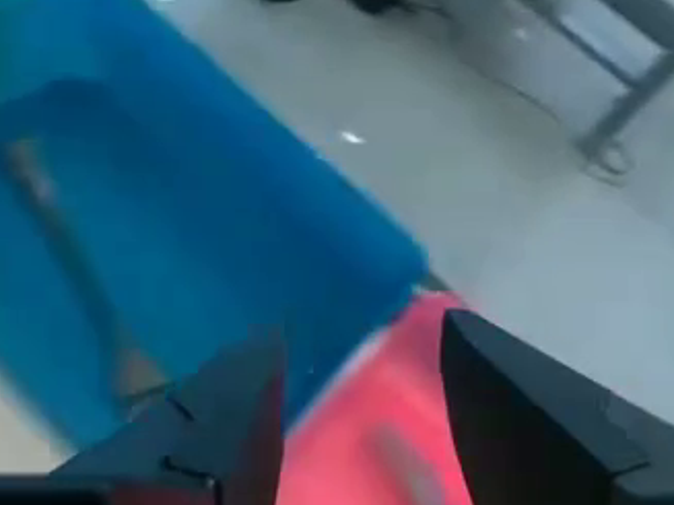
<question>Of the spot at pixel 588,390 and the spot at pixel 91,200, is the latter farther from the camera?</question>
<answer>Yes</answer>
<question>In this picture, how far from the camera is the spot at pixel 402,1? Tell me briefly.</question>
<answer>Roughly 2.63 m from the viewpoint.</answer>
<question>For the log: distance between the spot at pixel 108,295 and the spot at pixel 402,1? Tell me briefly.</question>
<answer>Best guess: 2.55 m.</answer>
